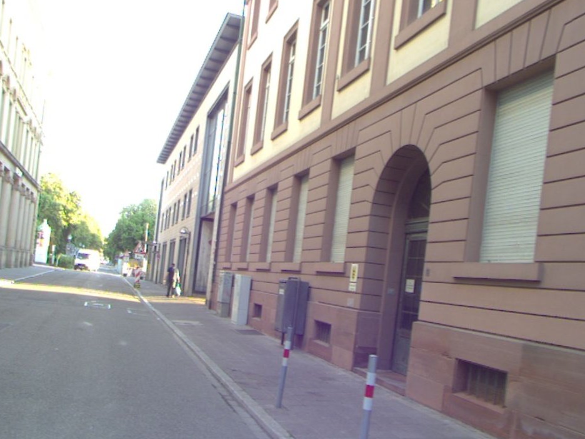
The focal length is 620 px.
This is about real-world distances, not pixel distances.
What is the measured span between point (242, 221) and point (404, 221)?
10.8 meters

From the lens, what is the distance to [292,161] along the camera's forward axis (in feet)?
53.3

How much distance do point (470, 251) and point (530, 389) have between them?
209 centimetres

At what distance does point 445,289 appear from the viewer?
8.41 m

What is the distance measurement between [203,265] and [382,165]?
23.3 meters

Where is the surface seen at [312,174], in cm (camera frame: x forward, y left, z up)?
(1461, -43, 98)

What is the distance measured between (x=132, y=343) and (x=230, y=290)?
9187 millimetres

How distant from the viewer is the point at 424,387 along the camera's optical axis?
27.7 ft

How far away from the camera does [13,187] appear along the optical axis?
43.9 meters

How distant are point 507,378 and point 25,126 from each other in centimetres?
4571

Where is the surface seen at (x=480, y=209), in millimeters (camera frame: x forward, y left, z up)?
(8174, -2380, 96)

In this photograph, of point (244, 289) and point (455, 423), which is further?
point (244, 289)

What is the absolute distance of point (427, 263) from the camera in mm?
10312

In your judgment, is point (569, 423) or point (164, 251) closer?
point (569, 423)

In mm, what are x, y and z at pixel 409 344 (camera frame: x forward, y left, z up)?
(10476, -1966, -2034)

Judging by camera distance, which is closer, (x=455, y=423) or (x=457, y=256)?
(x=455, y=423)

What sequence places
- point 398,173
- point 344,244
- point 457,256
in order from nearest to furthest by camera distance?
point 457,256 < point 398,173 < point 344,244

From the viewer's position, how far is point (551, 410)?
242 inches

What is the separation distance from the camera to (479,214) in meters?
8.17

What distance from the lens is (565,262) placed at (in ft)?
21.0

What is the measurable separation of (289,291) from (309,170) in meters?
3.06

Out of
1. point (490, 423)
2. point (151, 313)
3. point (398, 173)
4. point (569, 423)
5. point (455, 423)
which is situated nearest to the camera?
point (569, 423)

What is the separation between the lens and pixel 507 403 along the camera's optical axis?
6836 mm
